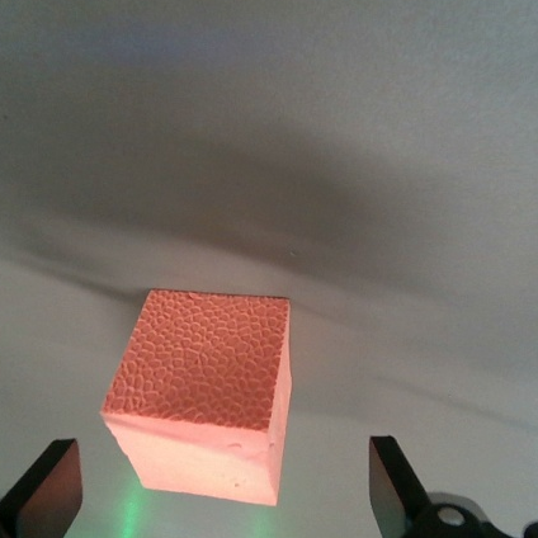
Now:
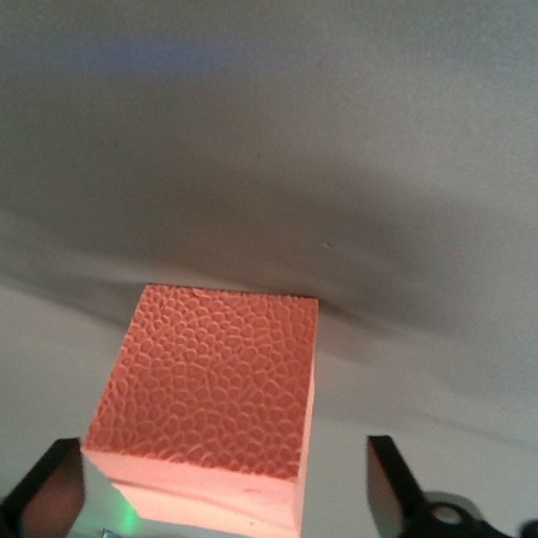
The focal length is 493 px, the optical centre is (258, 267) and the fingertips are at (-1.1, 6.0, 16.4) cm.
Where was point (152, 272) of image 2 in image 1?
[155, 277]
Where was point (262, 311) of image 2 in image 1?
[244, 309]
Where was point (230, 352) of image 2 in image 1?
[218, 339]
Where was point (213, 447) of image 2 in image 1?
[203, 409]
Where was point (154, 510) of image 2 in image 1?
[155, 477]
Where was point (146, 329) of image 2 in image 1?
[151, 323]
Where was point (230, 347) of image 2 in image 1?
[218, 336]
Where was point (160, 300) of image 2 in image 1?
[162, 301]
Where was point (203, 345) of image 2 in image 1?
[196, 335]
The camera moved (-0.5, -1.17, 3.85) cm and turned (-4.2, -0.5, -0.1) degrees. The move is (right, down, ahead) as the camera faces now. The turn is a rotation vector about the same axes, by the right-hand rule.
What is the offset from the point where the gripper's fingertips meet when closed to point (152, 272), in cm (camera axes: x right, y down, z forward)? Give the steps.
Same point in image 1: (155, 277)
Lens distortion: small
With the camera's turn undone = (155, 277) rotated by (4.2, 0.5, 0.1) degrees = (159, 241)
Parallax in y = 241 − 272 = -31 px
Pixels from centre = 241 − 267 = -26 px
Depth = (focal length × move down − pixels from centre × move ahead) ÷ parallax = (493 × (-1.17) − (-26) × 3.85) ÷ (-31) = (-576.81 − (-100.1)) ÷ (-31) = -476.71 ÷ (-31) = 15.4 cm
Right of the camera = (x − centre x) × depth ÷ focal length = (152 − 258) × 15.4 ÷ 493 = -3.3 cm
Down from the camera = (y − centre y) × depth ÷ focal length = (272 − 267) × 15.4 ÷ 493 = 0.2 cm
Offset = (right, down, depth) − fingertips = (-3.3, 0.2, 15.4) − (-1.1, 6.0, 16.4) = (-2.2, -5.8, -1.0) cm
Is that point where the fingertips would close? no
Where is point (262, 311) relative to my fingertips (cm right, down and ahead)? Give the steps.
Same point in image 1: (244, 309)
Lens distortion: small
With the camera's turn undone = (244, 309) rotated by (4.2, 0.5, 0.1) degrees = (248, 273)
Parallax in y = 273 − 311 = -38 px
Pixels from centre = 273 − 267 = 6 px
Depth = (focal length × move down − pixels from centre × move ahead) ÷ parallax = (493 × (-1.17) − 6 × 3.85) ÷ (-38) = (-576.81 − 23.1) ÷ (-38) = -599.91 ÷ (-38) = 15.8 cm
Right of the camera = (x − centre x) × depth ÷ focal length = (262 − 258) × 15.8 ÷ 493 = 0.1 cm
Down from the camera = (y − centre y) × depth ÷ focal length = (311 − 267) × 15.8 ÷ 493 = 1.4 cm
Offset = (right, down, depth) − fingertips = (0.1, 1.4, 15.8) − (-1.1, 6.0, 16.4) = (1.2, -4.6, -0.6) cm
Is that point where the fingertips would close? no
